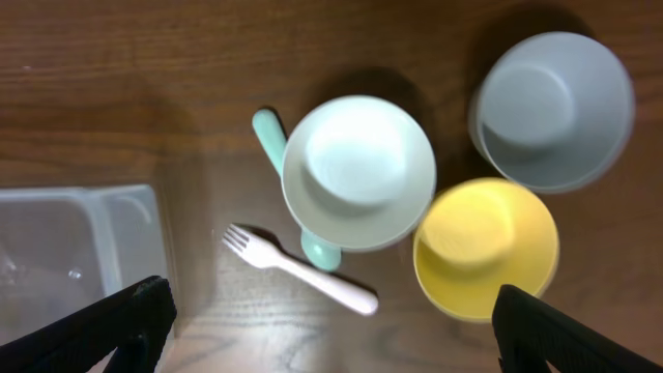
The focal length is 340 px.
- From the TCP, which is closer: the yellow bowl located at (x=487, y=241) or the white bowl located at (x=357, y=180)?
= white bowl
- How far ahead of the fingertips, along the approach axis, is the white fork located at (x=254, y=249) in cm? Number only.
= 18.2
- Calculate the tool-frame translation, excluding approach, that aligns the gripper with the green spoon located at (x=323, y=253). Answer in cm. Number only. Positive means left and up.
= [0.6, -11.4]
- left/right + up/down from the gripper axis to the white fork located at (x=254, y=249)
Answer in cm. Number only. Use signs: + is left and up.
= [6.9, -10.9]
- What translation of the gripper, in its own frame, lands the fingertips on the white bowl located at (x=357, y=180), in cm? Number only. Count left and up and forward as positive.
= [-2.5, -5.3, 20.9]
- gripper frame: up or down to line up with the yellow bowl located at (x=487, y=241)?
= down
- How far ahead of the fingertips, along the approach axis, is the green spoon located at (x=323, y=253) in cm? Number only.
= 18.4
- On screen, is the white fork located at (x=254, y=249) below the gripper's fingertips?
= no
